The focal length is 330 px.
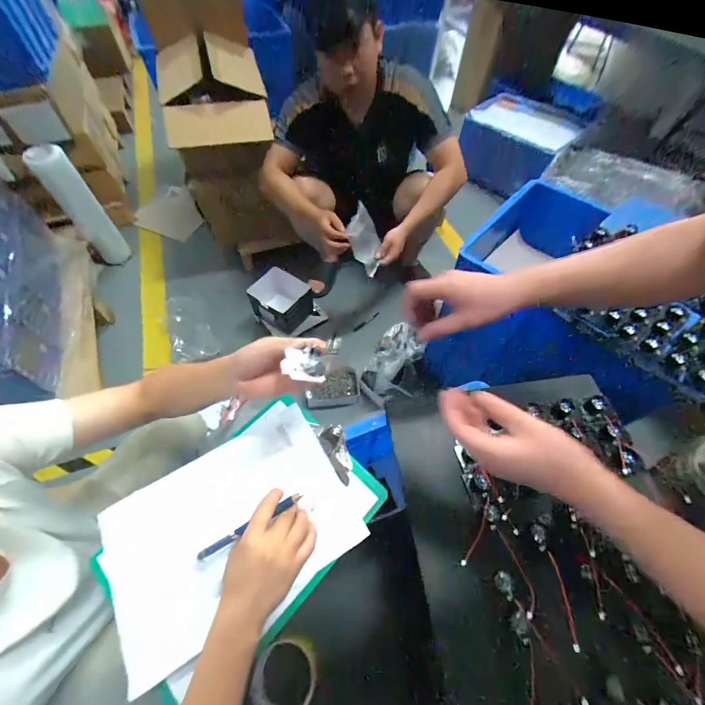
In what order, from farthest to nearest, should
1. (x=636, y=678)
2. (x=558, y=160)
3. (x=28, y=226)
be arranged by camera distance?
(x=558, y=160)
(x=28, y=226)
(x=636, y=678)

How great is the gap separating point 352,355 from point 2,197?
4.156ft

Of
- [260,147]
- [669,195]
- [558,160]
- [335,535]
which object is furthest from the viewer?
[558,160]

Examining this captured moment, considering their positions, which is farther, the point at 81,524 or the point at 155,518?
the point at 81,524

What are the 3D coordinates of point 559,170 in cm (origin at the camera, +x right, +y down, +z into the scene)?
(86.8, -76.4, 138.4)

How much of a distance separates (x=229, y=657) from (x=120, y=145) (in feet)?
7.575

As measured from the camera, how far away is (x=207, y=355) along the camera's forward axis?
47.64 inches

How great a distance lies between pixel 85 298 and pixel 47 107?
0.679 m

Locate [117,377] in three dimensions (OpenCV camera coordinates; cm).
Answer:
(-87.3, 9.3, 122.7)

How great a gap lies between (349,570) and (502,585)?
22.8 centimetres

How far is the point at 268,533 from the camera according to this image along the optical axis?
37.5 cm

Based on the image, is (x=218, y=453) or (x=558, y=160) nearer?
(x=218, y=453)

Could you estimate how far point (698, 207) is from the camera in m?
1.216

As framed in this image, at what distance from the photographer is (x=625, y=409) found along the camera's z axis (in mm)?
605

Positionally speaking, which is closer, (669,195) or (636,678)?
(636,678)

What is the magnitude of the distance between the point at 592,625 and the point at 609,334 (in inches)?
17.85

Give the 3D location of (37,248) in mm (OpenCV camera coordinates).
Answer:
(-1075, -354, 1124)

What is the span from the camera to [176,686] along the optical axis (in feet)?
1.166

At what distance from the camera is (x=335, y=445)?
0.481 m

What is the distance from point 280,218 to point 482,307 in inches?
42.29

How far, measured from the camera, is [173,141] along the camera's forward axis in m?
1.034

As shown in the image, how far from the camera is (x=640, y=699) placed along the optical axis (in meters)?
0.340

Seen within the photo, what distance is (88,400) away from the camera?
1.676 feet
